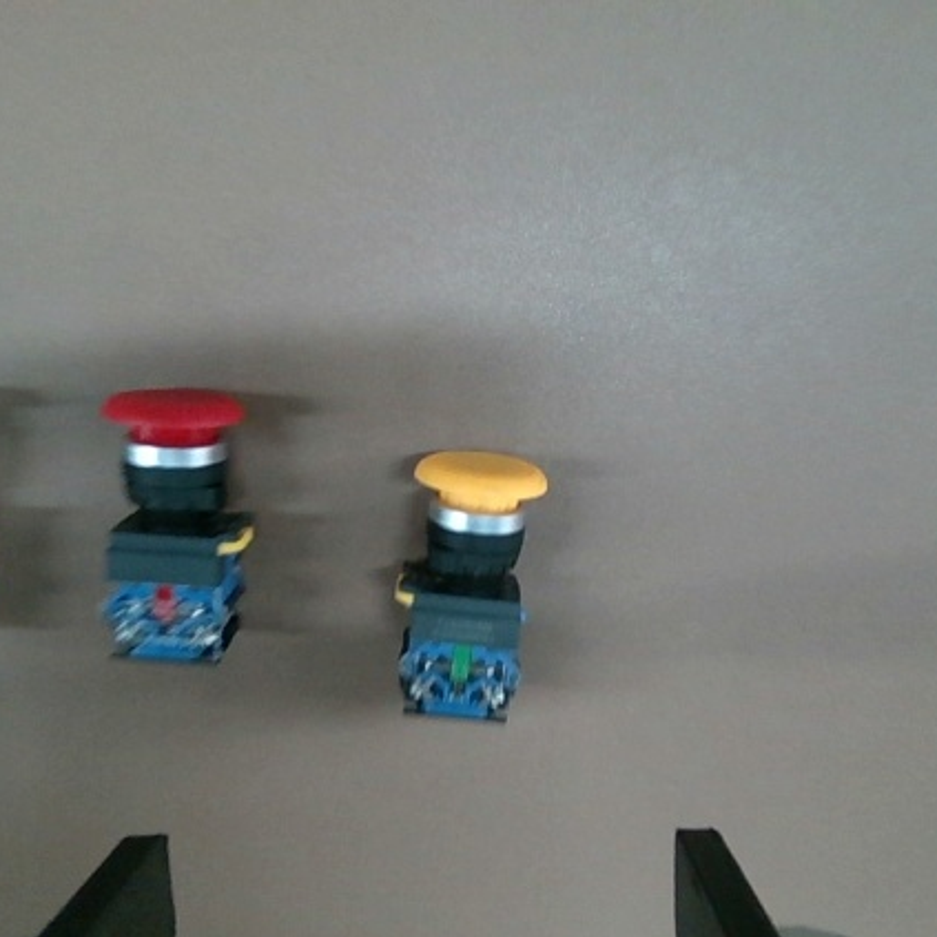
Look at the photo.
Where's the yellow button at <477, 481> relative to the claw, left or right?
right
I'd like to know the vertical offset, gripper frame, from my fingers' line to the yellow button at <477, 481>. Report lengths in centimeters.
6.5 centimeters up
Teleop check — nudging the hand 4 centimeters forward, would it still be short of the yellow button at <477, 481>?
yes
